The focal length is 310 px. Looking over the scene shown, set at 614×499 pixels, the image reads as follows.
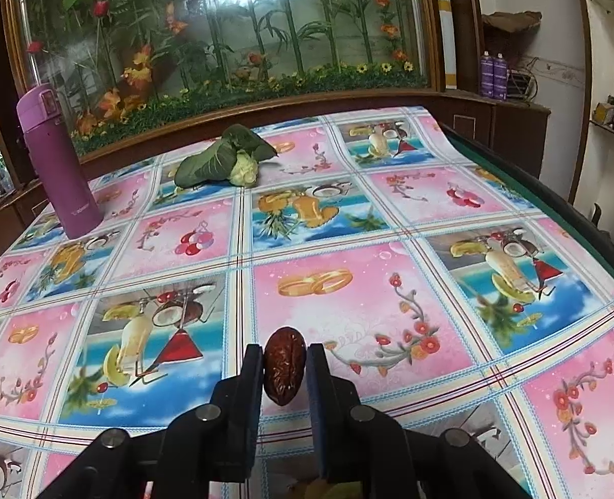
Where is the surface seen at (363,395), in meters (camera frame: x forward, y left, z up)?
(0.150, -0.031, -0.076)

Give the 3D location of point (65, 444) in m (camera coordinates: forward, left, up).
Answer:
(0.121, 0.150, -0.120)

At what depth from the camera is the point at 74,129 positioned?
3.499ft

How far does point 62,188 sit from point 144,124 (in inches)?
38.56

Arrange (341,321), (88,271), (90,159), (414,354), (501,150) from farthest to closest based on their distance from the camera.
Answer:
(501,150) > (90,159) > (88,271) > (341,321) > (414,354)

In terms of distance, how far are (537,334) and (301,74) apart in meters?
1.274

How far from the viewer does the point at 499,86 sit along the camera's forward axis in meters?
1.044

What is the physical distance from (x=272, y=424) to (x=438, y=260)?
0.174m

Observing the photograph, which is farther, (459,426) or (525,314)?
(525,314)

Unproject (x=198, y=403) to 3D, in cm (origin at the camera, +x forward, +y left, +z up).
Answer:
(15.2, 6.0, -8.6)

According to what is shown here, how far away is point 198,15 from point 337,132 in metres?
1.007

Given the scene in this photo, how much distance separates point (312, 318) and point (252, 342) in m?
0.042

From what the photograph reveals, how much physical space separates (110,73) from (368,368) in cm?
142.5

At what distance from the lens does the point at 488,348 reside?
161mm

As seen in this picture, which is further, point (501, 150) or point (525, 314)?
point (501, 150)

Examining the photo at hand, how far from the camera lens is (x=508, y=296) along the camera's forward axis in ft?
0.630

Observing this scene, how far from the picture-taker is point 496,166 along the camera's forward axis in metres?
0.389

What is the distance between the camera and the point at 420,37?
3.571 ft

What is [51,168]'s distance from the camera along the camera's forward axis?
0.300m

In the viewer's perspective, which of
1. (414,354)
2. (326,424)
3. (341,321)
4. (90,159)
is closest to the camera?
(326,424)

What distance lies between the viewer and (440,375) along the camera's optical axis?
6.00 inches

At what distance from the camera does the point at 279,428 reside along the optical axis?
0.453 ft
